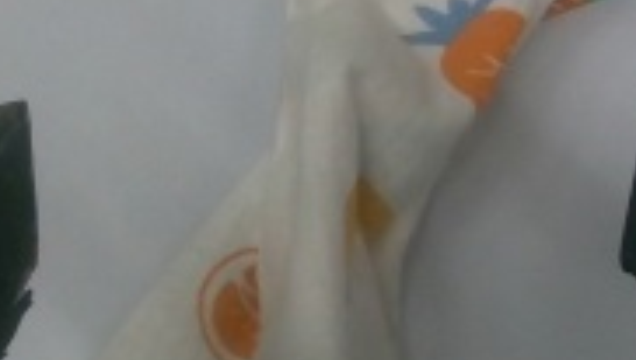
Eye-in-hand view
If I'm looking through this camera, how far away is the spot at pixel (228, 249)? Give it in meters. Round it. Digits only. 0.16
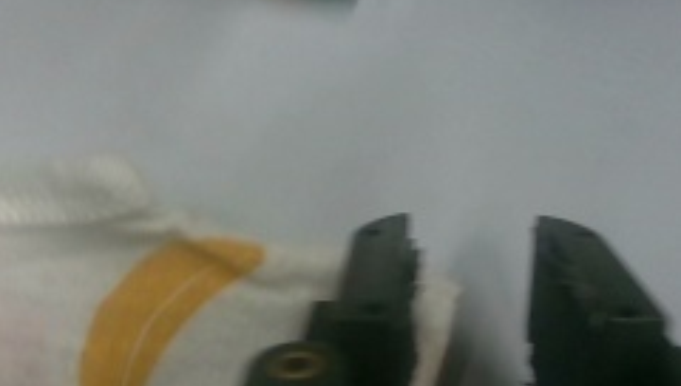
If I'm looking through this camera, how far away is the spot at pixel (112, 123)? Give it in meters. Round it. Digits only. 0.15
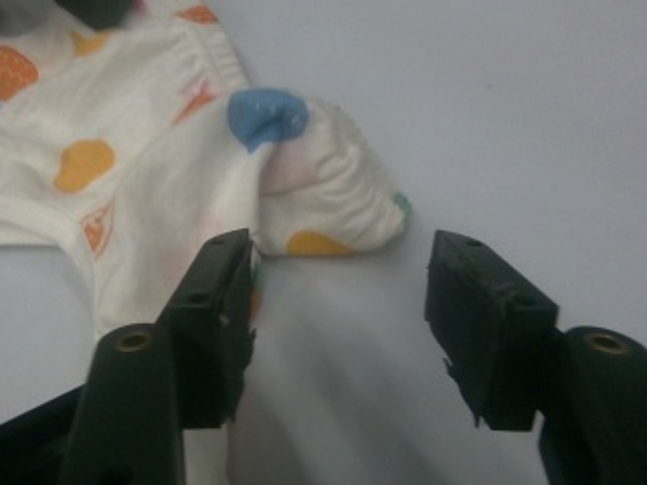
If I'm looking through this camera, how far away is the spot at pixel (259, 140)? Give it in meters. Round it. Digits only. 0.12
